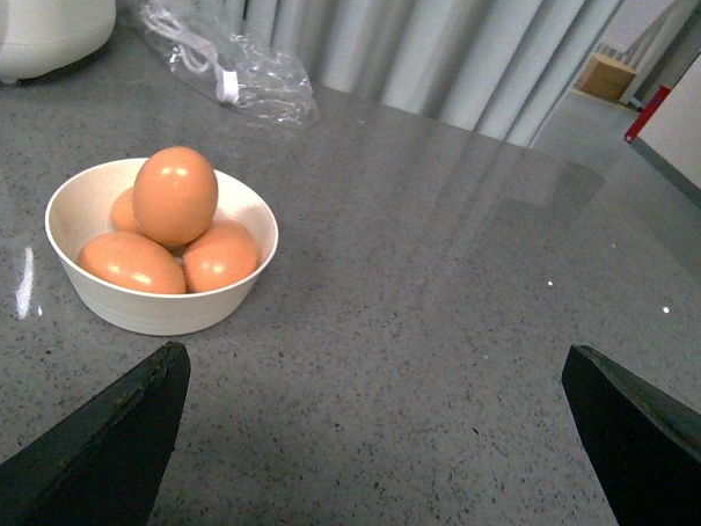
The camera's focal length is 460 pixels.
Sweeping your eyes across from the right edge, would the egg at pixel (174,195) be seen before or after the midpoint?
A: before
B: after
B
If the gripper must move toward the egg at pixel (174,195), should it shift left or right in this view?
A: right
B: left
B
